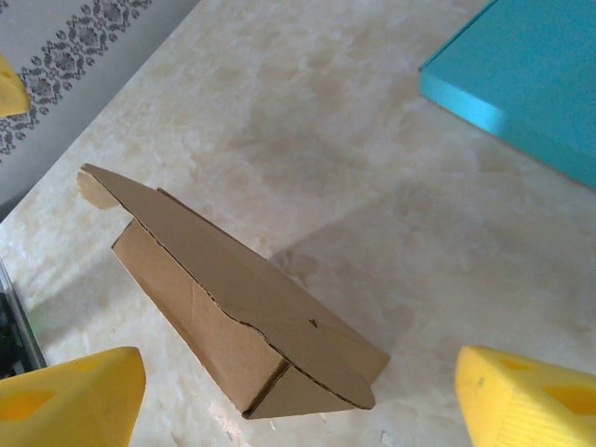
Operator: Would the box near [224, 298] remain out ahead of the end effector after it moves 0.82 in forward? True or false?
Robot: true
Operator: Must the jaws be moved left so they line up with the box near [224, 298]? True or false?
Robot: true
